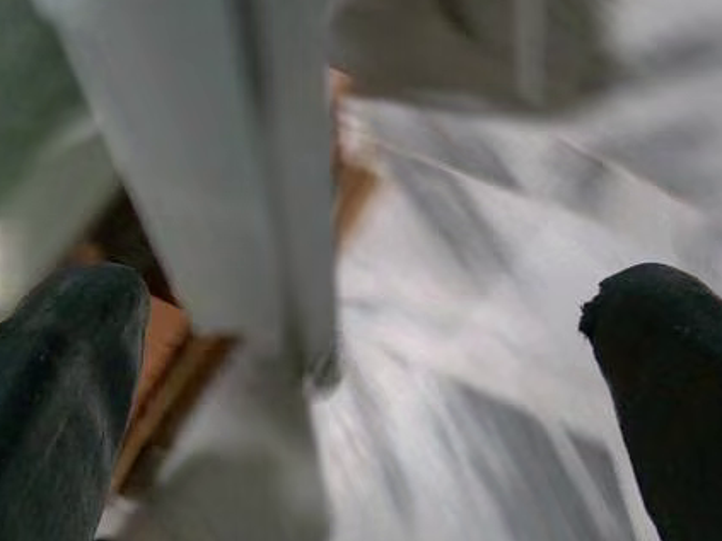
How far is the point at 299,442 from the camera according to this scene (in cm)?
82.9

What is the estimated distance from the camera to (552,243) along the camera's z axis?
3.216ft

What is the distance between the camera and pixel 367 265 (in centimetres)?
95.3

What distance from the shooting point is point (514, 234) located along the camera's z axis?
98.6 cm

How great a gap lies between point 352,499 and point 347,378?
0.481 ft

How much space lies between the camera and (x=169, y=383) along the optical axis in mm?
813

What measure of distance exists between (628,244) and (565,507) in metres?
0.38

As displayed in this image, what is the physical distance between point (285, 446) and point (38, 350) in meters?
0.79

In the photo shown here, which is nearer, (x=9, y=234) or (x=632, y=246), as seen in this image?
(x=9, y=234)

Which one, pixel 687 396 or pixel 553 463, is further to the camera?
pixel 553 463

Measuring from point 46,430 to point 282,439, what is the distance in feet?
2.59

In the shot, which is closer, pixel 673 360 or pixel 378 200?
pixel 673 360

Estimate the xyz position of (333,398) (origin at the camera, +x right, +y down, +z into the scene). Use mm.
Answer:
(-35, 156, 857)

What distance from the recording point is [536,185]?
1.03 meters

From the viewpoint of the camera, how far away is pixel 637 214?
1.01 meters

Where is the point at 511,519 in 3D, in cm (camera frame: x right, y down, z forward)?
(16.6, 27.7, 79.0)

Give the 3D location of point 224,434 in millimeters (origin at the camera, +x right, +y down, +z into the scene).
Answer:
(-164, 196, 833)

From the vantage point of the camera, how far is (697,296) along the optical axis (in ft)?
0.29

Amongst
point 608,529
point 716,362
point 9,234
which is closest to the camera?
point 716,362

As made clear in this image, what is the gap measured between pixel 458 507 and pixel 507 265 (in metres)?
0.33

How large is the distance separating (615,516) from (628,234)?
38.8cm

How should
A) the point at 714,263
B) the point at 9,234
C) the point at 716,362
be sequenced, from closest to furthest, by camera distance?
the point at 716,362, the point at 9,234, the point at 714,263

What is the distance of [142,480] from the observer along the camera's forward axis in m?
0.80
